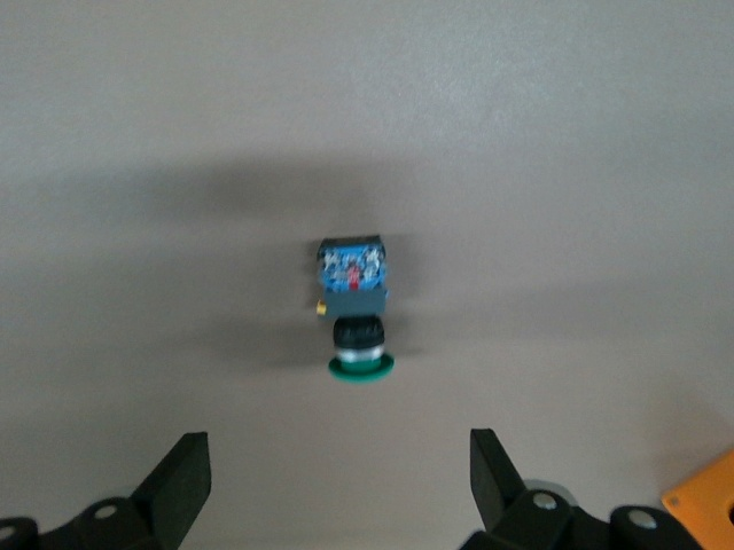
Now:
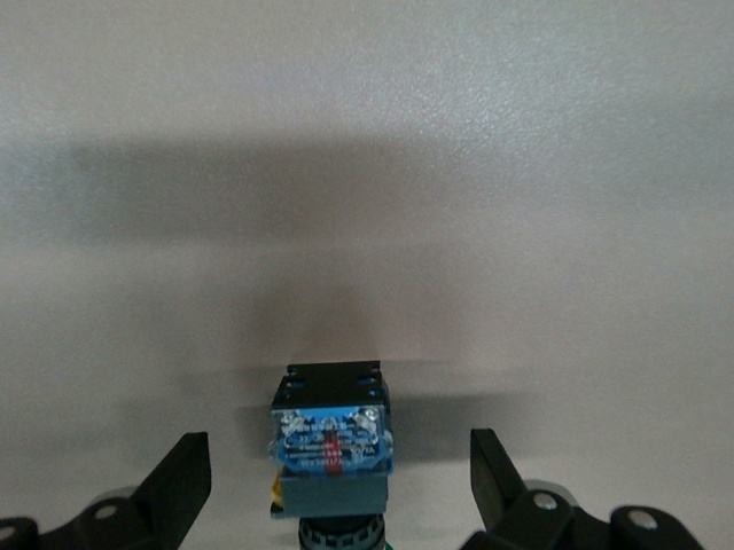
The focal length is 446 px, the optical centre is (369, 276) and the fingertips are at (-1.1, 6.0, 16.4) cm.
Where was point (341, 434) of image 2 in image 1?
[358, 264]
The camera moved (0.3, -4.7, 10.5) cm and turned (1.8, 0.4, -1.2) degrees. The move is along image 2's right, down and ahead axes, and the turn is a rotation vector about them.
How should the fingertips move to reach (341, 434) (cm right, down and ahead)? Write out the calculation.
In image 1: (358, 264)
Lens distortion: small
Corrected for the turn = (358, 264) rotated by (-1.8, -0.4, 1.2) degrees = (355, 278)
Disparity in y = 278 - 434 = -156 px
Pixels from centre = 278 - 276 = 2 px
Depth = (focal length · move down - pixels from centre · move ahead) / disparity = (446 · (-4.7) - 2 · 10.5) / (-156) = (-2096.2 - 21) / (-156) = -2117.2 / (-156) = 13.6 cm
Right of the camera = (x - centre x) · depth / focal length = (341 - 369) · 13.6 / 446 = -0.9 cm
Down from the camera = (y - centre y) · depth / focal length = (434 - 276) · 13.6 / 446 = 4.8 cm
From the fingertips = (right, down, depth) - fingertips = (-0.9, 4.8, 13.6) - (-1.1, 6.0, 16.4) = (0.2, -1.2, -2.8) cm
Between the fingers? maybe
